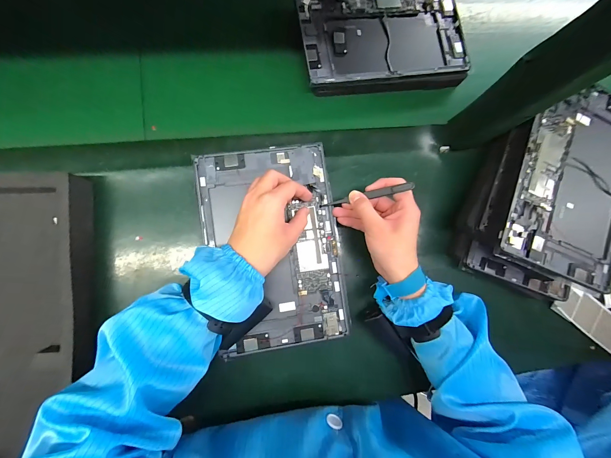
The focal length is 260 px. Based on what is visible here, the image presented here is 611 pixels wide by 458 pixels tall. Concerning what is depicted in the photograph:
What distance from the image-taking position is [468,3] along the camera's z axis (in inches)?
18.19

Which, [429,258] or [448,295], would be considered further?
[429,258]

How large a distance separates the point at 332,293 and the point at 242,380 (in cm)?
18.0

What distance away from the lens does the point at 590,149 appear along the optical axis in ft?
1.178

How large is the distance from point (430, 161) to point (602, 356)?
43.8 cm

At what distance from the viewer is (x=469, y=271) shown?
36.0 centimetres

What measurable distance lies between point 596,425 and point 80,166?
818mm

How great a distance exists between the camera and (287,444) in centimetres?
26.3

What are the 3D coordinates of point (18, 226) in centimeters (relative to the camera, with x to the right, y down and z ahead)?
(-34.4, -0.3, 31.0)

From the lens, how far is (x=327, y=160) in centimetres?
37.9

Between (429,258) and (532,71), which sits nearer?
(532,71)

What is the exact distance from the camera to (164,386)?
22.8 cm

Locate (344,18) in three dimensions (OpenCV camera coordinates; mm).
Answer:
(59, -314, 385)

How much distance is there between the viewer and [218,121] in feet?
1.235

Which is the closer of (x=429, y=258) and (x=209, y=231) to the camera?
(x=209, y=231)

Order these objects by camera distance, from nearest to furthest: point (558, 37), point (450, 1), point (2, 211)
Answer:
point (558, 37) < point (2, 211) < point (450, 1)

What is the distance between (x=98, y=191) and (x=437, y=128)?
48.3 centimetres

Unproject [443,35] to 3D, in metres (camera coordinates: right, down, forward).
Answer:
(0.215, -0.300, 0.401)

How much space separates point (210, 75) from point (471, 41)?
0.437 meters

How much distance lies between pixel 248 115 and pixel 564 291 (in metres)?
0.529

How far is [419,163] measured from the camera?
39.0cm

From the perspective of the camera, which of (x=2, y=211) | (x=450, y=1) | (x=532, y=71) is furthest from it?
(x=450, y=1)

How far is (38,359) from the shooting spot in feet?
0.935
